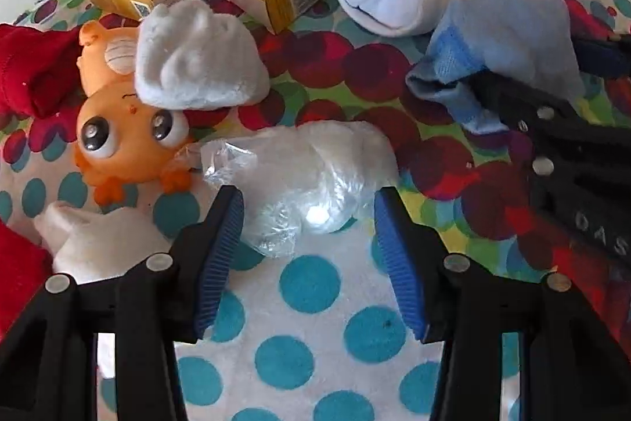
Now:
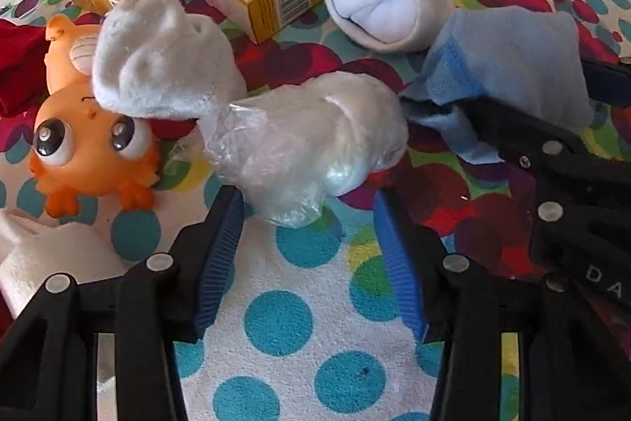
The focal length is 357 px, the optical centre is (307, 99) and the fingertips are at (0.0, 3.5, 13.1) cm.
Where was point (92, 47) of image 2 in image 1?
[126, 49]
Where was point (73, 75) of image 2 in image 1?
[109, 75]
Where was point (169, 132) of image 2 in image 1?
[203, 121]
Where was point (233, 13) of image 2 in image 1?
[249, 6]
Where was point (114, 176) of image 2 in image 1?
[156, 163]
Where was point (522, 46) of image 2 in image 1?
[516, 28]
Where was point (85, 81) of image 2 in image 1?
[123, 80]
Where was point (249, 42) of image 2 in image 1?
[268, 33]
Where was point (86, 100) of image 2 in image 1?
[127, 97]
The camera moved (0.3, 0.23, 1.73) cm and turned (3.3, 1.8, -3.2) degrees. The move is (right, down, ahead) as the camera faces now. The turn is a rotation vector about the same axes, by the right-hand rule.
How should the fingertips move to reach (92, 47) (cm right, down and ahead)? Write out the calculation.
Same point in image 1: (126, 49)
Lens distortion: too large to triangulate
Depth by eye: about 12.9 cm
Right of the camera: about -9.0 cm
Down from the camera: about -2.2 cm
Offset = (right, down, depth) - fingertips = (-9.0, -2.2, 12.9) - (0.0, 3.5, 13.1) = (-9.0, -5.7, -0.2) cm
Between the fingers? no
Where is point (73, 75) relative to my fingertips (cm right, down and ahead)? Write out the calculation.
Same point in image 1: (109, 75)
Lens distortion: too large to triangulate
Depth by eye: about 12.4 cm
Right of the camera: about -9.6 cm
Down from the camera: about -1.0 cm
Offset = (right, down, depth) - fingertips = (-9.6, -1.0, 12.4) - (0.0, 3.5, 13.1) = (-9.6, -4.5, -0.7) cm
Between the fingers? no
